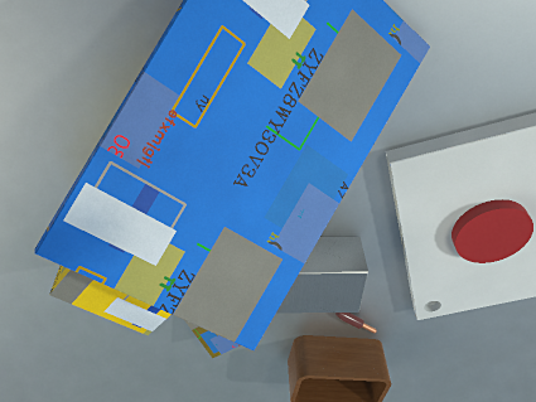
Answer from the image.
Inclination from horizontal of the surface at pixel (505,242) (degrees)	0
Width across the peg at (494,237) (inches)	2.0
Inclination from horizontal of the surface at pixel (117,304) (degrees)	0
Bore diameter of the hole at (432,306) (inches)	0.5
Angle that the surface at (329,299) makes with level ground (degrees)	0
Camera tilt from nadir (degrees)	40
